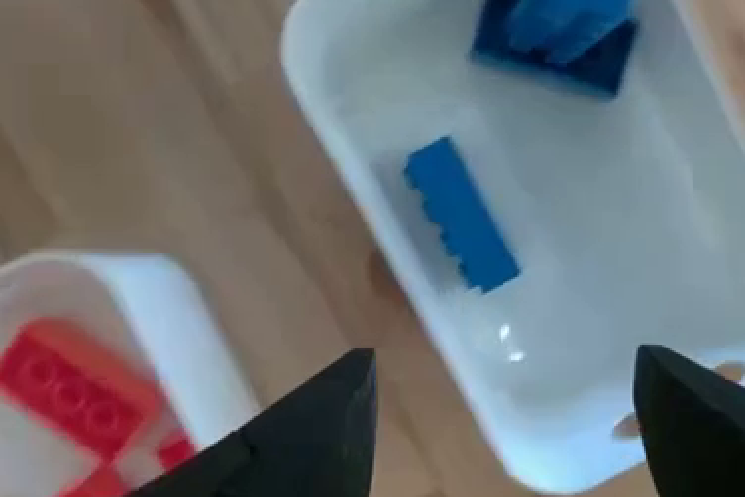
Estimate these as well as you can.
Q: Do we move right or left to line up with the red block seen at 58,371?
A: Should be left.
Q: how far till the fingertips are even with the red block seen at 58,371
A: The red block seen at 58,371: 14.1 centimeters.
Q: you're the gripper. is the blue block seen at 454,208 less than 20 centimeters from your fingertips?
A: Yes.
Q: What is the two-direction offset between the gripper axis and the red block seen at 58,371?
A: It's 17.6 centimeters left and 8.2 centimeters down in the gripper's frame.
